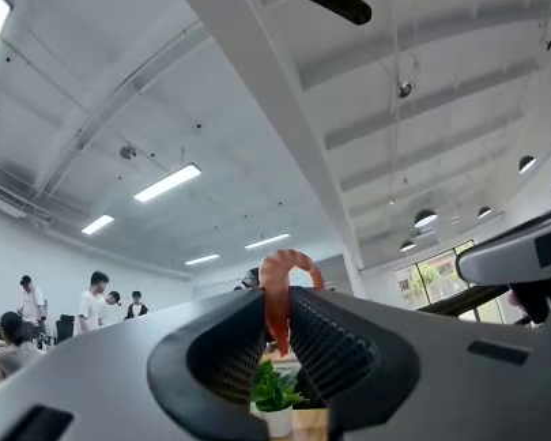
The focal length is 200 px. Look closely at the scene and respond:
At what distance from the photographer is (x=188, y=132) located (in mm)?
2719

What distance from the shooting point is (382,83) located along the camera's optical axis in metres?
2.42

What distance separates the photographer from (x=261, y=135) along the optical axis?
3021 millimetres

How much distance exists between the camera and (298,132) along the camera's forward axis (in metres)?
1.25

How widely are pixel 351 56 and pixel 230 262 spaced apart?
604.8 cm

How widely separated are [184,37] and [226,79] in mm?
746

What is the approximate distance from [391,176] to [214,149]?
3962mm

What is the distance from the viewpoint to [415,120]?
3.09 meters

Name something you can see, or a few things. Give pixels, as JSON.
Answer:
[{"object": "curved orange shrimp", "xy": [280, 289]}]

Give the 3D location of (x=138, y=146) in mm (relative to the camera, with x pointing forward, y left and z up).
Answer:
(2728, 2166, 1107)

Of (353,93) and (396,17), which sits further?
(353,93)

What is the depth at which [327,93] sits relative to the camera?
2515 millimetres

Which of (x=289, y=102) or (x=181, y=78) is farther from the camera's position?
(x=181, y=78)

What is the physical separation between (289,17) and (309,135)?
1.61 metres

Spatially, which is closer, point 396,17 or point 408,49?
point 396,17

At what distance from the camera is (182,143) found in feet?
9.48

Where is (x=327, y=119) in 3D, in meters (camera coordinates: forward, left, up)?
(2.943, -0.827, 1.595)

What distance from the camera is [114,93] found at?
169.9 cm
